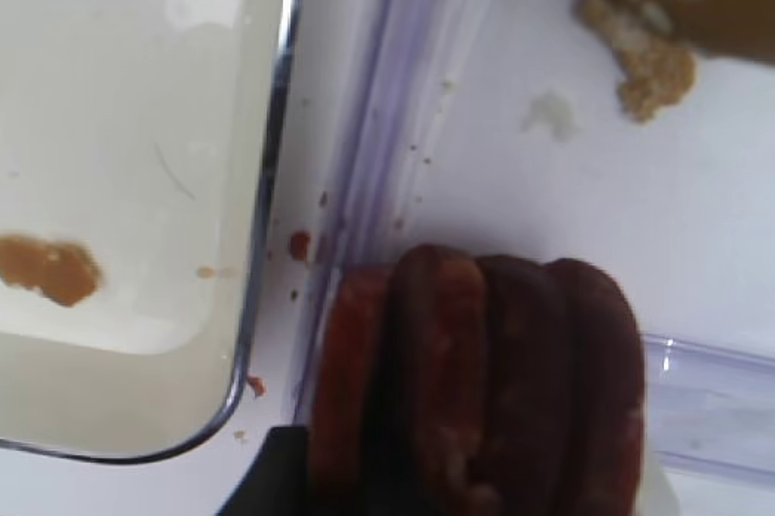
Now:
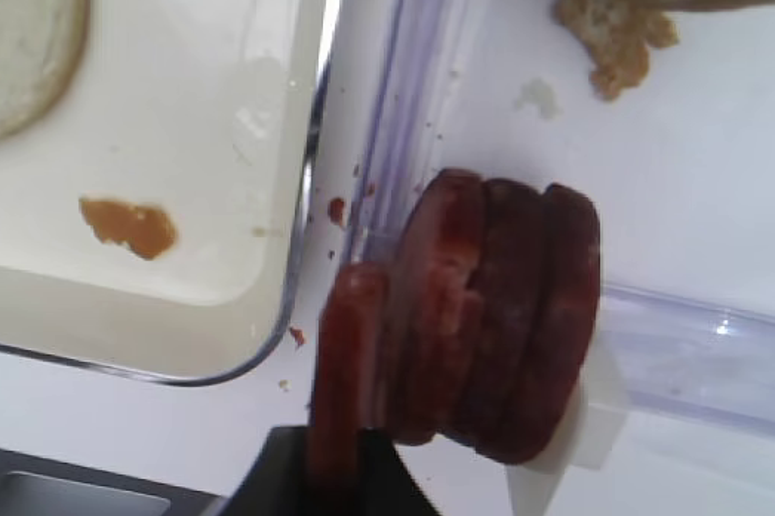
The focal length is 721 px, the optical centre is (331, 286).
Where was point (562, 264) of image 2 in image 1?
[591, 358]
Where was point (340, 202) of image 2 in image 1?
[303, 237]
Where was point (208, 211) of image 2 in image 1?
[140, 249]
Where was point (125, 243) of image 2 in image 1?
[36, 288]
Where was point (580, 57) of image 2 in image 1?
[606, 66]
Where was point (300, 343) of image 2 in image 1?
[259, 392]
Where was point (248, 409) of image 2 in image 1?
[200, 463]
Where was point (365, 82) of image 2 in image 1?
[333, 95]
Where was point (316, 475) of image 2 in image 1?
on the gripper
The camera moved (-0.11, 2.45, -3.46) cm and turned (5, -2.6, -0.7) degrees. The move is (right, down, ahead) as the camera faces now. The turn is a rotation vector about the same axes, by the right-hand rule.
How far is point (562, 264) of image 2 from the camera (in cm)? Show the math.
In image 1: (591, 358)
Lens distortion: small
Corrected for the turn = (591, 358) rotated by (-5, 2.6, 0.7) degrees = (631, 428)
Shift in y = 428 - 264 = 164 px
Pixels from centre = 428 - 286 = 142 px
Depth = (focal length * move down - pixels from centre * move ahead) / shift = (721 * 2.45 - 142 * (-3.46)) / 164 = (1766.45 - (-491.32)) / 164 = 2257.77 / 164 = 13.8 cm
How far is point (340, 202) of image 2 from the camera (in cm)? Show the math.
In image 1: (303, 237)
Lens distortion: small
Corrected for the turn = (303, 237) rotated by (-5, 2.6, 0.7) degrees = (336, 300)
Shift in y = 300 - 202 = 98 px
Pixels from centre = 300 - 286 = 14 px
Depth = (focal length * move down - pixels from centre * move ahead) / shift = (721 * 2.45 - 14 * (-3.46)) / 98 = (1766.45 - (-48.44)) / 98 = 1814.89 / 98 = 18.5 cm
